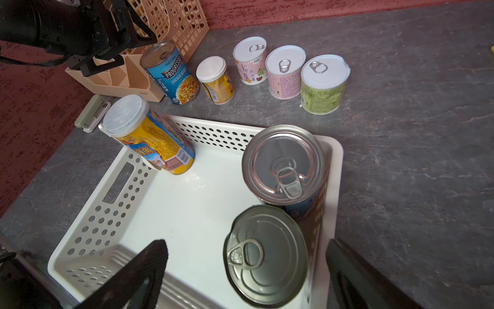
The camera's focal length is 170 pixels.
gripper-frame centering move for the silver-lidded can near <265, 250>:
Right by 1.8cm, down by 5.3cm.
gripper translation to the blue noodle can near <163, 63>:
Left by 16.9cm, up by 7.9cm, forward by 33.2cm.
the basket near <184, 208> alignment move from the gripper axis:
Left by 10.8cm, down by 13.5cm.
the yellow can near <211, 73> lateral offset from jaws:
Left by 6.8cm.
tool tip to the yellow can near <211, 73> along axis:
31.8cm.
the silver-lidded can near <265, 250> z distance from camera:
15.2cm.
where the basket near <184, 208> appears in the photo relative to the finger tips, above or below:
Above.
